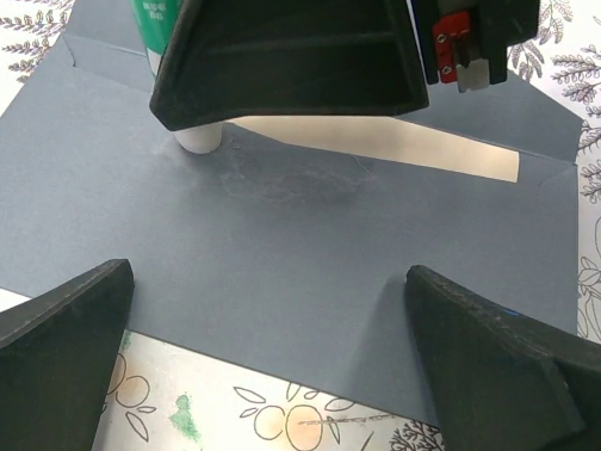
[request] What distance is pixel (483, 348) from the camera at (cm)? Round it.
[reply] 10 cm or so.
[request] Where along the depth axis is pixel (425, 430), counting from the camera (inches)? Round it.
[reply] 5 in.
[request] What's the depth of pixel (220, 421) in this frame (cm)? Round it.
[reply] Approximately 13 cm.
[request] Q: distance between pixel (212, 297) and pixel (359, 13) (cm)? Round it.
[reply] 9 cm or so.
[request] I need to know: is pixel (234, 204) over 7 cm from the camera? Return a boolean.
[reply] true
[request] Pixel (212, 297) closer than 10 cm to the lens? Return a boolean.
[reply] false
